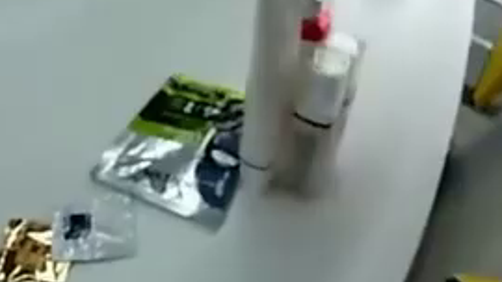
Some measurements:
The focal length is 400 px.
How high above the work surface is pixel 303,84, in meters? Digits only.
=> 0.103
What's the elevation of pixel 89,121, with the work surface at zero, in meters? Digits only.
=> 0.000
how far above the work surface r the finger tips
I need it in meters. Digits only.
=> 0.130
